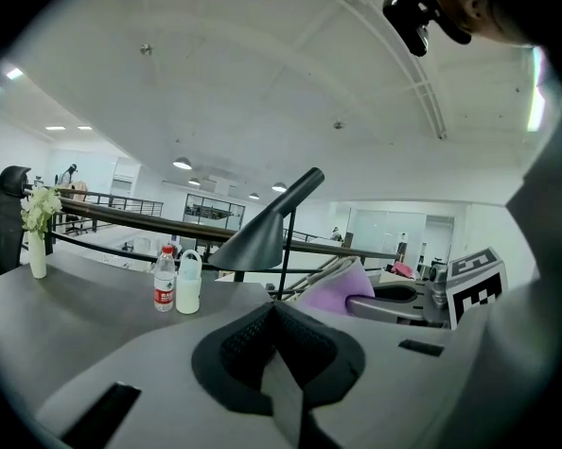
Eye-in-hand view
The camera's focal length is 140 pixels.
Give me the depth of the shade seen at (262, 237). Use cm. 26 cm
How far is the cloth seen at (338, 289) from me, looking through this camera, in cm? 18 cm
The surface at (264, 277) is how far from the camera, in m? 2.71 m
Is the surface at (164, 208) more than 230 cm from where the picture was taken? Yes
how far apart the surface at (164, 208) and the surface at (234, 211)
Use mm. 3005 mm
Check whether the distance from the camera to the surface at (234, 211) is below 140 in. No
